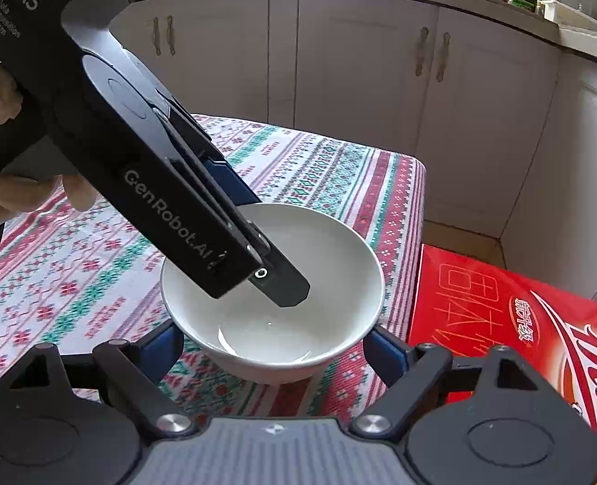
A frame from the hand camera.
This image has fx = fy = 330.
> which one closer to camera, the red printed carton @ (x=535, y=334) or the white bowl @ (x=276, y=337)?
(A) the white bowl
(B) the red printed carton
(A)
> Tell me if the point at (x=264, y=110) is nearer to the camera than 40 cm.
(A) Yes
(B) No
(B)
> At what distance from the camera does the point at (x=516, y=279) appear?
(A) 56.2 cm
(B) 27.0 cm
(B)
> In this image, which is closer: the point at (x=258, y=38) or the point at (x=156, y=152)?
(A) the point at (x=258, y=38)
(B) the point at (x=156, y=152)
(B)
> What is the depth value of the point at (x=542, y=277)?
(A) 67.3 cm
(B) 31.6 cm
(A)
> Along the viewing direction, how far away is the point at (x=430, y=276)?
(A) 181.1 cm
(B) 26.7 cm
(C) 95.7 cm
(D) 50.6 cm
(B)
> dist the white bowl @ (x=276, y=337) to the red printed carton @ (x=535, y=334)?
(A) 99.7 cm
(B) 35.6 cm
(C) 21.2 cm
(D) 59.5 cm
(C)
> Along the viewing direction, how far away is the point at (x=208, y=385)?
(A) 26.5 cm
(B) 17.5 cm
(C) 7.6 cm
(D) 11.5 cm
(B)
